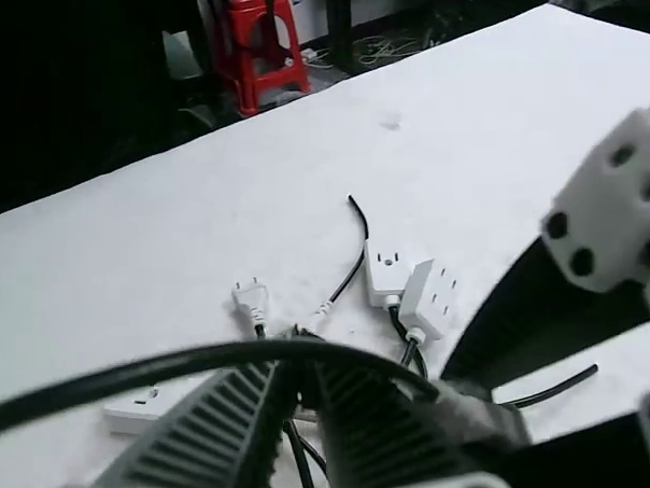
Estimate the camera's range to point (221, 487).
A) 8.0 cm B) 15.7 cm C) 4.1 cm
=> A
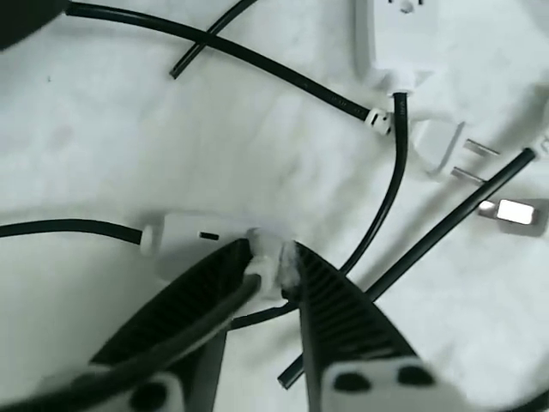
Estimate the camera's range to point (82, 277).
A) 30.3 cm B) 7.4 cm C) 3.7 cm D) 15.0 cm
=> D
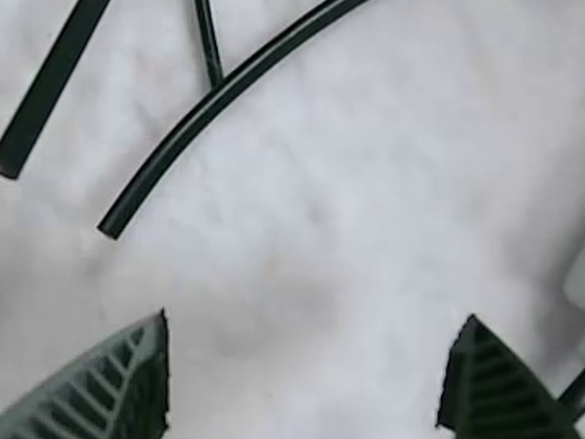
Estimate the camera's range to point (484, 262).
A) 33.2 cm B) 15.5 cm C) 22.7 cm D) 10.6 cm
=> B
